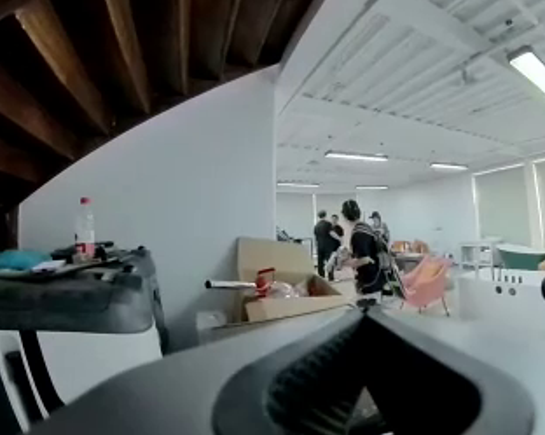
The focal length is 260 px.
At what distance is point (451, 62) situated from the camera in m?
1.723

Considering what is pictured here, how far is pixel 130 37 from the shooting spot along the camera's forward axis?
1.030m

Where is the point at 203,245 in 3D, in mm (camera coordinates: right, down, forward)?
(-482, 196, 1925)

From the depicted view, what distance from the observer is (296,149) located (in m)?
4.737

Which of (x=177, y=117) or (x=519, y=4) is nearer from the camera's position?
(x=519, y=4)

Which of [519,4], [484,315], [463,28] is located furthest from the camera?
[484,315]

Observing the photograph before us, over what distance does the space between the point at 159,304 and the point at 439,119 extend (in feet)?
12.530

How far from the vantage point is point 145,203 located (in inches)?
70.72

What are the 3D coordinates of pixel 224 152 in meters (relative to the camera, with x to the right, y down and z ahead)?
(-0.361, -0.463, 1.957)

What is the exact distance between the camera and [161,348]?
4.594 ft

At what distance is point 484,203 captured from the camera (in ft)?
16.386

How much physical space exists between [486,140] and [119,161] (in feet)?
17.026

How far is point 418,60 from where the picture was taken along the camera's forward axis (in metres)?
1.822

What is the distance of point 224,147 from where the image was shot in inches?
77.01

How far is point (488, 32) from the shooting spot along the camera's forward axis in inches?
48.75

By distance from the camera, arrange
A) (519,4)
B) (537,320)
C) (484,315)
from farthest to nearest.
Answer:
(484,315)
(537,320)
(519,4)

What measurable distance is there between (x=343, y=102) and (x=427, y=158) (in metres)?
2.985

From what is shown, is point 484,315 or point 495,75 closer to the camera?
point 495,75

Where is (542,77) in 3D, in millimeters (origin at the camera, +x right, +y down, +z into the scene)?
(1993, -1066, 1135)

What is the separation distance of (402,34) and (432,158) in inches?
154.07

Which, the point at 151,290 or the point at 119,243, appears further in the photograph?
the point at 119,243

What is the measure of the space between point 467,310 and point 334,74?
3626mm

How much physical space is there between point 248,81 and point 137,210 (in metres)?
1.246
